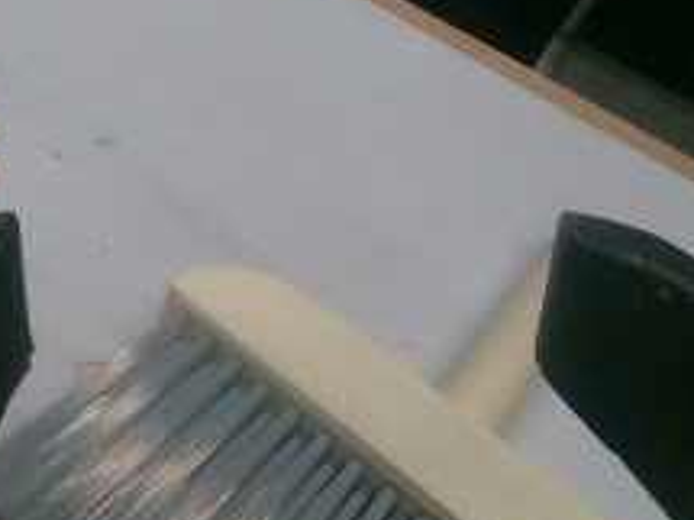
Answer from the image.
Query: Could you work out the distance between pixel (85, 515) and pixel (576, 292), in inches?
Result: Approximately 4.5 inches
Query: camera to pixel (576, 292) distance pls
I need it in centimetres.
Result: Approximately 9.6 centimetres
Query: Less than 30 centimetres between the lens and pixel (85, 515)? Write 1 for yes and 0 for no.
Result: 1
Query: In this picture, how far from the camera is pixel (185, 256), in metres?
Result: Approximately 0.224 metres
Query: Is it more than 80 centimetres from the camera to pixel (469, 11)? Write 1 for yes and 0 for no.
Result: 1
